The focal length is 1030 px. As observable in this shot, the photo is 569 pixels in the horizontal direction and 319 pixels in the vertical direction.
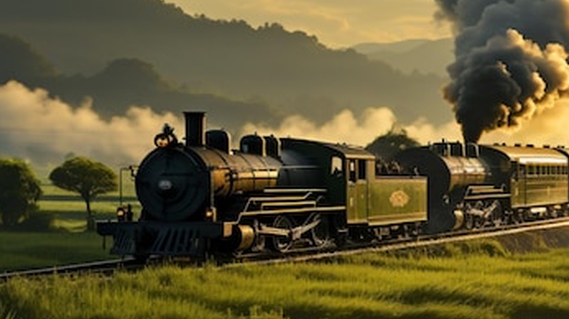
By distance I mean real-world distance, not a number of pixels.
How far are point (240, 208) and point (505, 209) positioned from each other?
2009 centimetres

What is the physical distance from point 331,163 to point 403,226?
284 inches

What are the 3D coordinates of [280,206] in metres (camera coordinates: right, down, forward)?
(-0.11, 1.24, 27.30)

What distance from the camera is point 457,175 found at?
38.2 meters

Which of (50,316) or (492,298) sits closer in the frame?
(50,316)

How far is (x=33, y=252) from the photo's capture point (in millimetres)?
38712

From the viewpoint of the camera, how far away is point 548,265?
33123mm

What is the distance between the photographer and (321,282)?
25.1 metres

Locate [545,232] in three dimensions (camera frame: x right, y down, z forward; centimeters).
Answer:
(1109, 311, 4349)

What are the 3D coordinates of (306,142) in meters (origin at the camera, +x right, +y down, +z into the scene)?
(0.65, -0.50, 30.22)

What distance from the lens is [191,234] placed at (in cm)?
2534

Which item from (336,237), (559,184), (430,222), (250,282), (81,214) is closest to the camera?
(250,282)

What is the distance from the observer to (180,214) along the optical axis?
2584 cm

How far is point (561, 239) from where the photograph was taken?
44544mm

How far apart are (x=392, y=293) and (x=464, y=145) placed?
1806cm

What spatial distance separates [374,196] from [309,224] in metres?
3.74

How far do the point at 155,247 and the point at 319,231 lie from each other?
20.1ft

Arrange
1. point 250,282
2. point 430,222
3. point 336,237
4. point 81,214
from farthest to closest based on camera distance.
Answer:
point 81,214, point 430,222, point 336,237, point 250,282

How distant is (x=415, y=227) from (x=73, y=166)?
2661 cm

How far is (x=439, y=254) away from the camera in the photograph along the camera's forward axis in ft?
110

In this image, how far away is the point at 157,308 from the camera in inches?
811

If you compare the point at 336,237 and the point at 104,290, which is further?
the point at 336,237

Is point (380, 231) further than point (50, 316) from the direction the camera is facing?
Yes
